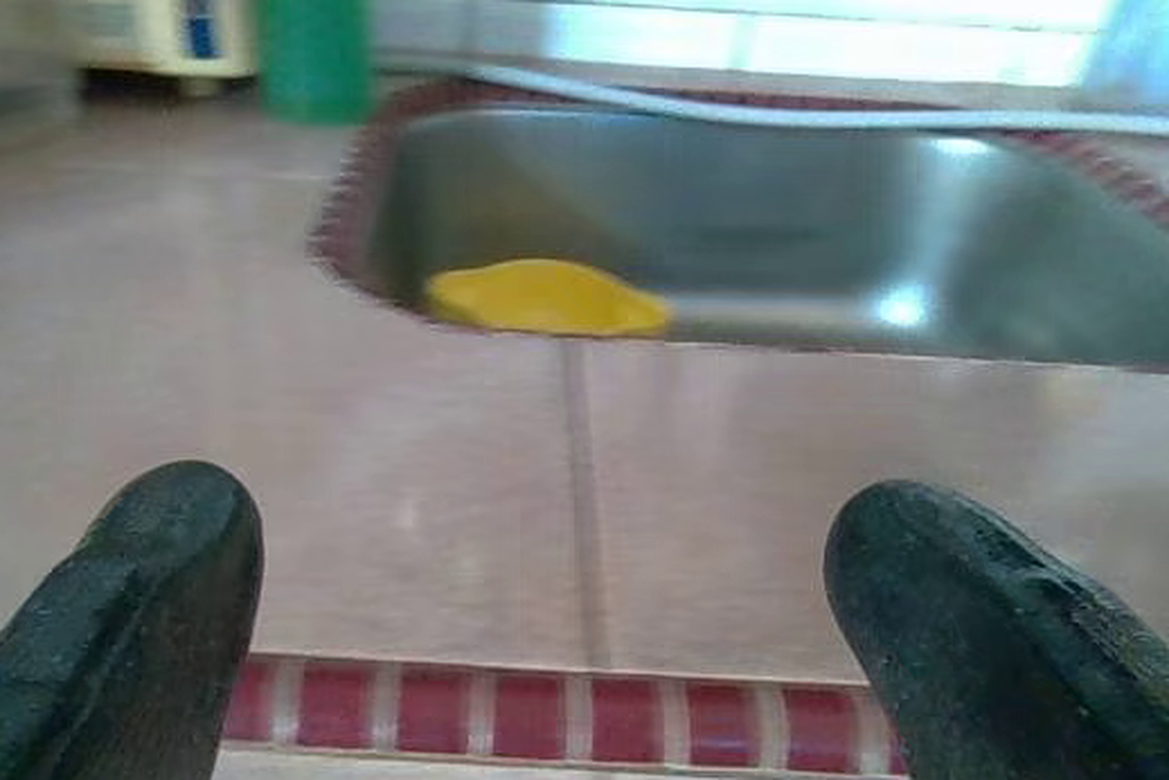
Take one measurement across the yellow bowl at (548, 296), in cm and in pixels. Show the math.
Physical span ~ 14.7 cm
Endpoints: (426, 290), (665, 302)
Span in the image = sqrt((665 - 426)**2 + (302 - 290)**2) = 239 px
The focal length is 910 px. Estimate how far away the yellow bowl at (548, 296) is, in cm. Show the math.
Depth = focal length * physical span / span in the image = 910 * 14.7 / 239 = 56.0 cm
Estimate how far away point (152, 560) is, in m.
0.078
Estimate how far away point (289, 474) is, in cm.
23.4
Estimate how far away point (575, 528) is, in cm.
22.1
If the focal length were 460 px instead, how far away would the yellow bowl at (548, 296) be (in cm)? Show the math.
Depth = focal length * physical span / span in the image = 460 * 14.7 / 239 = 28.3 cm
